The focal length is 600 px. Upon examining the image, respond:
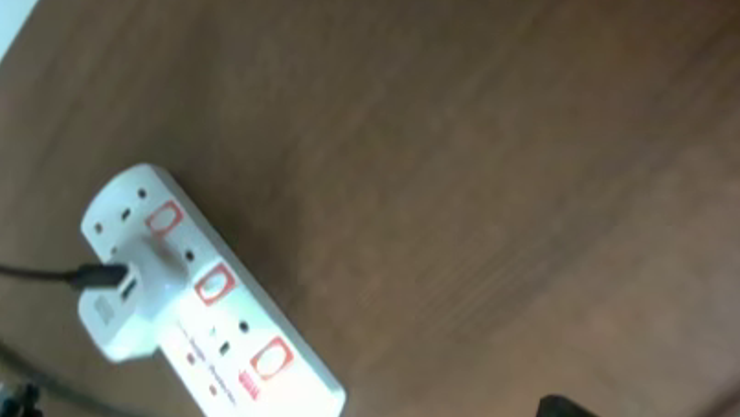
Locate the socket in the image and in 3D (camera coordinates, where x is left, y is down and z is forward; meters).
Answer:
(206, 324), at (0.094, 0.067, 0.334)

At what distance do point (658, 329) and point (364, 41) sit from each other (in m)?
0.212

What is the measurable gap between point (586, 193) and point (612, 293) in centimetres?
4.7

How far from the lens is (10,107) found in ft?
1.533

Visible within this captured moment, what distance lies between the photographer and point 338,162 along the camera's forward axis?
0.349m

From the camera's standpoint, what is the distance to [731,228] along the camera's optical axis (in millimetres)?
277

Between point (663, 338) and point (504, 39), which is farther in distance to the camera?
point (504, 39)

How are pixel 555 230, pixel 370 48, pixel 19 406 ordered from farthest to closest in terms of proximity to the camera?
1. pixel 370 48
2. pixel 555 230
3. pixel 19 406

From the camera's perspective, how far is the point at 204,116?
1.280ft

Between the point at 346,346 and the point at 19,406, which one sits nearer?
the point at 19,406

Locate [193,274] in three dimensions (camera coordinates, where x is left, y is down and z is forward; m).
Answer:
(0.102, 0.038, 0.334)

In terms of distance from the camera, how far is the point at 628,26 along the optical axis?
0.990ft

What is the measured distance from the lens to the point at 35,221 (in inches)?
17.30

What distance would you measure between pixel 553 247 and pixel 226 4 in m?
0.260

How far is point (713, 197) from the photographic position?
11.06 inches

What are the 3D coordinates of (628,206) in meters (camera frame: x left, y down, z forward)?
(-0.118, -0.001, 0.292)

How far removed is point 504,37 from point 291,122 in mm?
131

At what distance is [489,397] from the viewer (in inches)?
11.95
